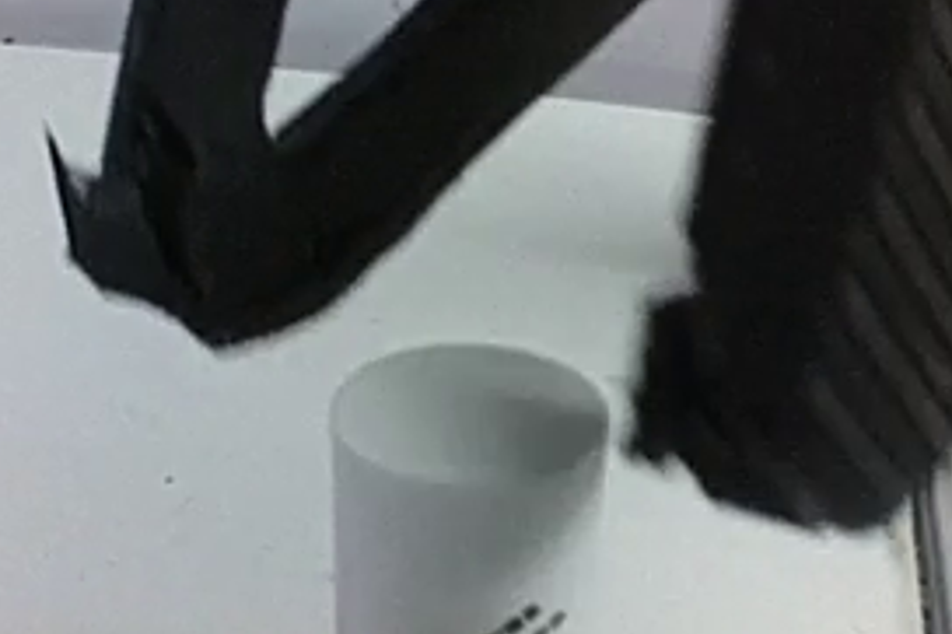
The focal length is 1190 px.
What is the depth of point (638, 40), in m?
0.700
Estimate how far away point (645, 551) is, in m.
0.441
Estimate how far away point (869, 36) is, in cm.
4.1
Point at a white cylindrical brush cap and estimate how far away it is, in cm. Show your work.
Pixel: (470, 446)
Endpoints: (337, 609), (586, 609)
Size in the image = 586 - 337 = 249 px
Actual size: about 1.5 cm
Depth = focal length * actual size / size in the image = 1190 * 1.5 / 249 = 7.2 cm
